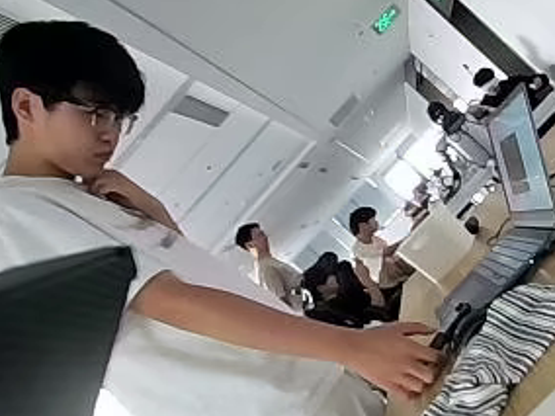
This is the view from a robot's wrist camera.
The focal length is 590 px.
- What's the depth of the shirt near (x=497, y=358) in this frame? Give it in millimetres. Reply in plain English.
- The depth of the shirt near (x=497, y=358) is 643 mm.
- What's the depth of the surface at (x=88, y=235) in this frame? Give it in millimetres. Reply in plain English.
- The depth of the surface at (x=88, y=235) is 924 mm.
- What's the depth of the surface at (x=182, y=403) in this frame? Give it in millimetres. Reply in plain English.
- The depth of the surface at (x=182, y=403) is 905 mm.
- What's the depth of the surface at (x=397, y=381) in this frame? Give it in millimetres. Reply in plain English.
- The depth of the surface at (x=397, y=381) is 796 mm.
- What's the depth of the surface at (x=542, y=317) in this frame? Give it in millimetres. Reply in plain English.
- The depth of the surface at (x=542, y=317) is 644 mm.
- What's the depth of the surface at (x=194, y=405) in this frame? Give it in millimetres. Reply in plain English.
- The depth of the surface at (x=194, y=405) is 902 mm.
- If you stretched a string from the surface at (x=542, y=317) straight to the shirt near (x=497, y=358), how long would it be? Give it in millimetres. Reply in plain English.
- The vector from the surface at (x=542, y=317) to the shirt near (x=497, y=358) has a length of 70 mm.
